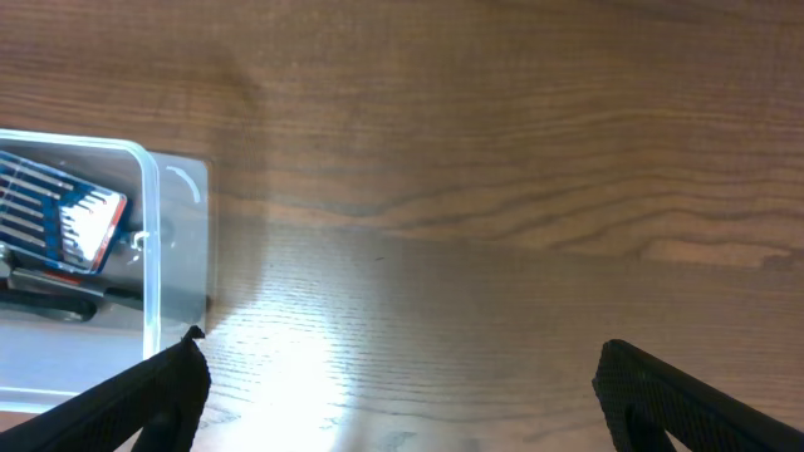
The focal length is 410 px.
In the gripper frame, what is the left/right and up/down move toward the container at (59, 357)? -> Left by 31.5 centimeters; down by 19.6 centimeters
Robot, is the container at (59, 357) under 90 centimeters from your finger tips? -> Yes
